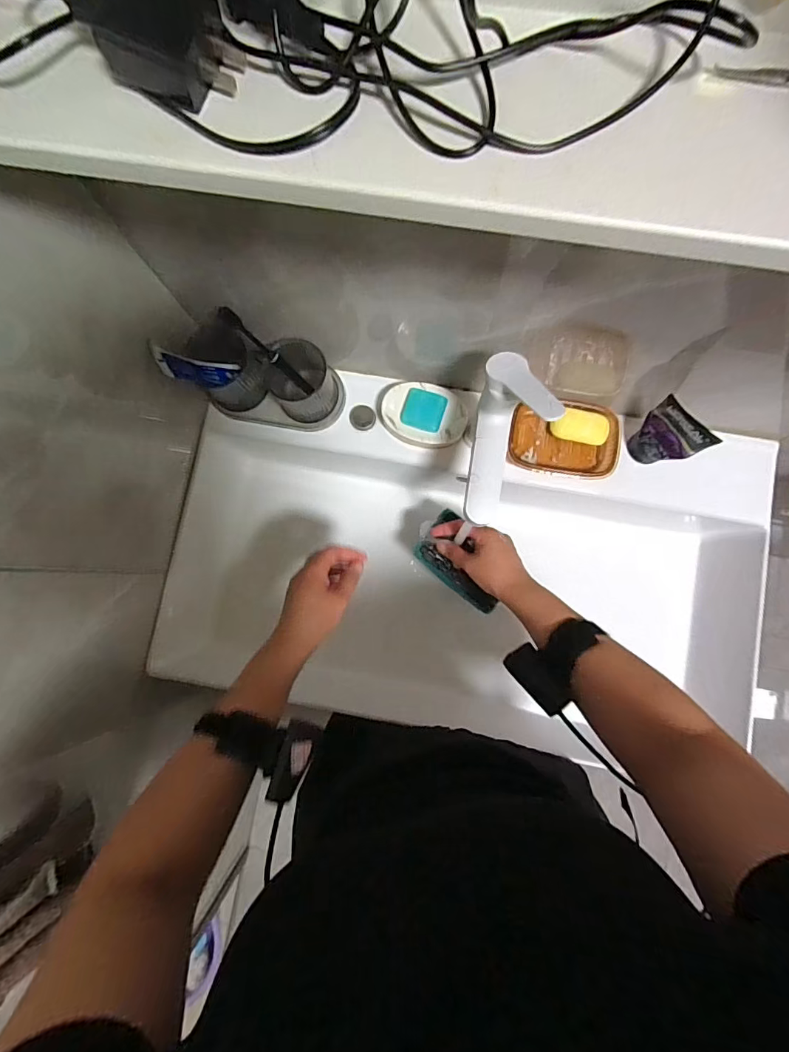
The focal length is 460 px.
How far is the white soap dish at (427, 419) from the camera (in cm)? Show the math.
Edges: (378, 415), (468, 415)
Actual size ~ 12.4 cm
Apparent size = 468 - 378 = 90 px
Distance from the camera = focal length * actual size / apparent size = 460 * 12.4 / 90 = 63.4 cm
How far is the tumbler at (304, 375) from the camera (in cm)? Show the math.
Edges: (304, 339), (304, 424)
Actual size ~ 11.3 cm
Apparent size = 424 - 339 = 85 px
Distance from the camera = focal length * actual size / apparent size = 460 * 11.3 / 85 = 61.2 cm
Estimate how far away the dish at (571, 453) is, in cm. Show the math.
Edges: (510, 429), (620, 446)
Actual size ~ 15.0 cm
Apparent size = sqrt((620 - 510)**2 + (446 - 429)**2) = 111 px
Distance from the camera = focal length * actual size / apparent size = 460 * 15.0 / 111 = 62.2 cm
